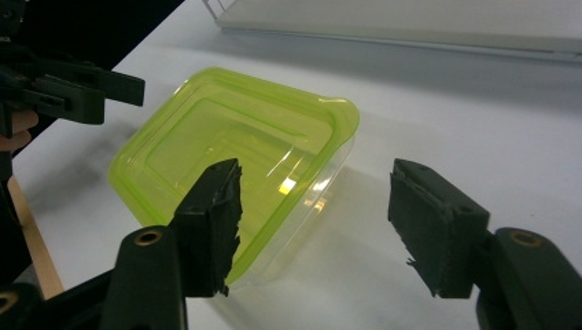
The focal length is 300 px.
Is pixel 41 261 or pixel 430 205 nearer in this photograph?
pixel 430 205

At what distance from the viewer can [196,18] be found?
17.03 inches

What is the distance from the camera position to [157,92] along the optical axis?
1.172 ft

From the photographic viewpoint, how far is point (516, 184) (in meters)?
0.14

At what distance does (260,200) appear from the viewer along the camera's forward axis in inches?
7.53

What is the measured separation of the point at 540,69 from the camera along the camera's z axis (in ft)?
0.56

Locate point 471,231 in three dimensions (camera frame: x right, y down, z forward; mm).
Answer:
(41, 15, 67)

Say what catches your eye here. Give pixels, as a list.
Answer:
- container (234, 153)

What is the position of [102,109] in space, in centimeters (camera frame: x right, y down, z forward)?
(-12.9, -3.8, 20.3)

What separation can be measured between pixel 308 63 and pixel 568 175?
7.72 inches

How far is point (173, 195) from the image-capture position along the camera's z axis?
0.20m

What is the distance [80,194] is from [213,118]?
0.640 ft

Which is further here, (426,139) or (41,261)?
(41,261)

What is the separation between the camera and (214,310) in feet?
0.58

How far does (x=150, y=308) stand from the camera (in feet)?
0.17

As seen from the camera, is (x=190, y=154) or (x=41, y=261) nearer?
(x=190, y=154)

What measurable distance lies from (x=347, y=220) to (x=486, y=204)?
69 millimetres

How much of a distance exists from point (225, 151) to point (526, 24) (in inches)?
7.94
